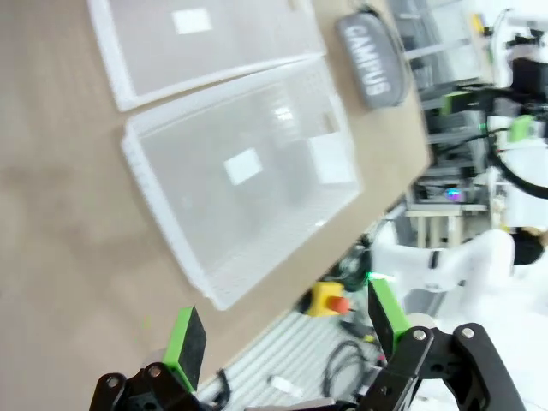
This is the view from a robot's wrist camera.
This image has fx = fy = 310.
Question: How far is the larger basket at (172, 223) from me, looking through this camera?
[A] 104 centimeters [B] 28 centimeters [C] 67 centimeters [D] 43 centimeters
Answer: [B]

Question: What's the depth of the red button box at (330, 301) in this frame?
[A] 105 centimeters [B] 65 centimeters
Answer: [B]

Question: Not the pixel distance, the real one: how far is the larger basket at (172, 223) from the red button box at (330, 301)?
[A] 47 centimeters [B] 156 centimeters [C] 86 centimeters [D] 26 centimeters
Answer: [A]

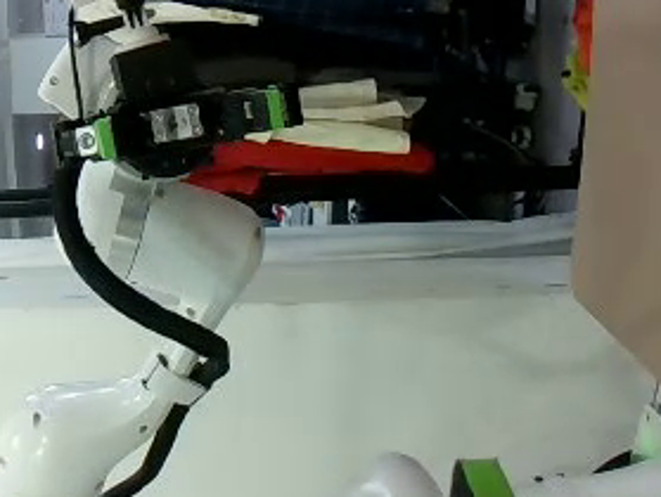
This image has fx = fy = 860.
Question: How far is pixel (612, 221) from me, looking through this camera?
[A] 134 centimeters [B] 86 centimeters
Answer: [B]

Question: What's the depth of pixel (550, 53) in this frame?
[A] 297 centimeters [B] 637 centimeters
Answer: [A]

Question: Not the pixel distance, the real one: how far is pixel (268, 446) from pixel (335, 164)?
[A] 27 centimeters [B] 71 centimeters [C] 44 centimeters [D] 17 centimeters
Answer: [B]

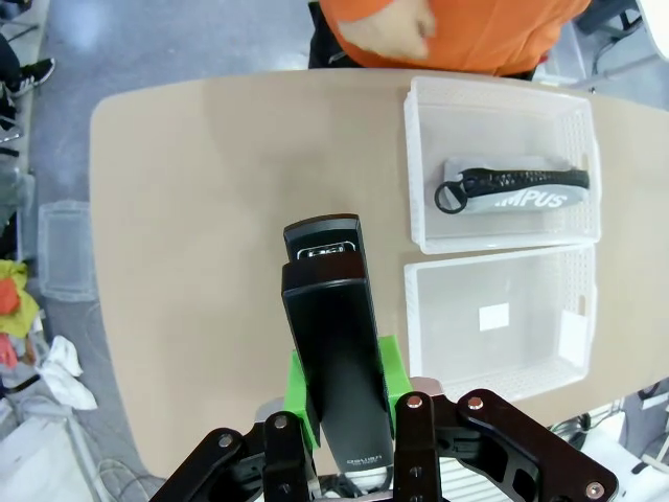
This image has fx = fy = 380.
Question: How far is pixel (33, 191) from me, looking through this camera?
[A] 414 centimeters [B] 225 centimeters [C] 122 centimeters
Answer: [C]

Question: What's the depth of the stapler at (331, 345) in this frame?
[A] 12 centimeters [B] 23 centimeters
Answer: [A]

Question: Not the pixel distance, the real one: how far is pixel (198, 271) from the stapler at (331, 345)?
[A] 41 centimeters [B] 93 centimeters [C] 61 centimeters
Answer: [A]

